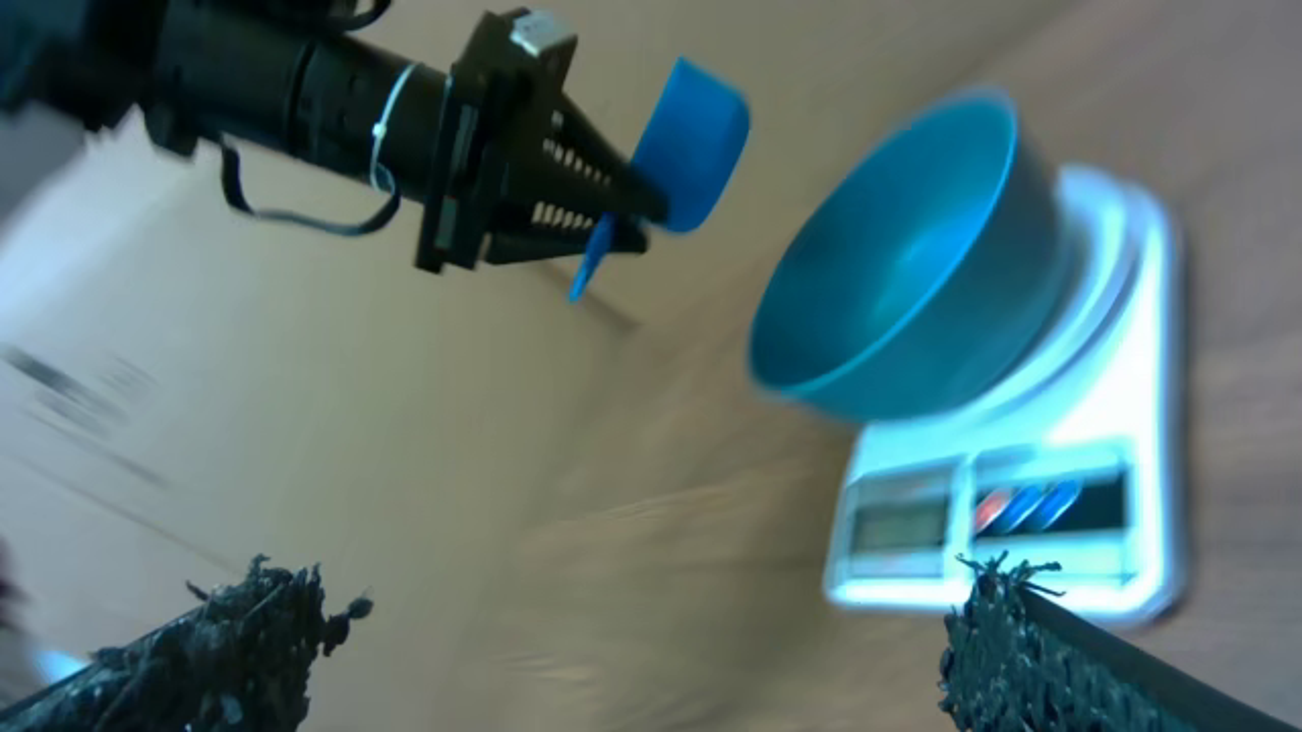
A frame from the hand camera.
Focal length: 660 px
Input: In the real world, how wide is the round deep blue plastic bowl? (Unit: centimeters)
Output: 13.2
